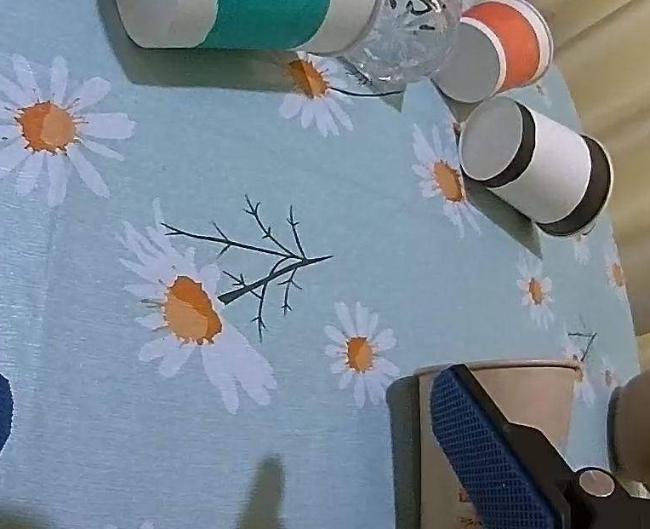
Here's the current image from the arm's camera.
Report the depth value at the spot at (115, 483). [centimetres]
About 13.0 centimetres.

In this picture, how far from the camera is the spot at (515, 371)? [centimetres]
Its depth is about 17.7 centimetres.

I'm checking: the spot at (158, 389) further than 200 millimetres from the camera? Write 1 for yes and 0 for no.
0

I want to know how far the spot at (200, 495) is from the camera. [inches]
I'd say 5.8 inches.

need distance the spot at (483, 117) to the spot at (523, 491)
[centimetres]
It comes to 26.5 centimetres.

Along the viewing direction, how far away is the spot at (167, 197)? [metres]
0.169 metres from the camera.

